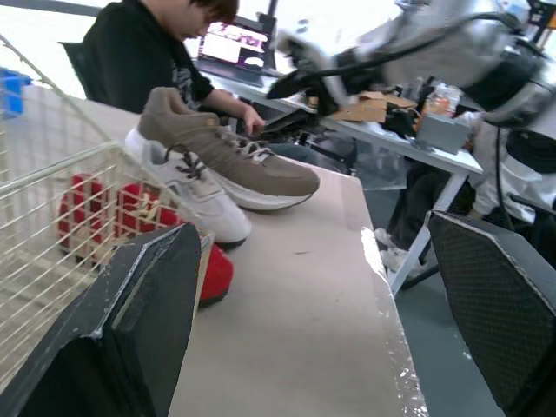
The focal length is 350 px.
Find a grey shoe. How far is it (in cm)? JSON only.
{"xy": [259, 180], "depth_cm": 44.1}
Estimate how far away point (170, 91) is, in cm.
45.2
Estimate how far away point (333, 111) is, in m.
0.38
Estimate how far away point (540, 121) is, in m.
0.32
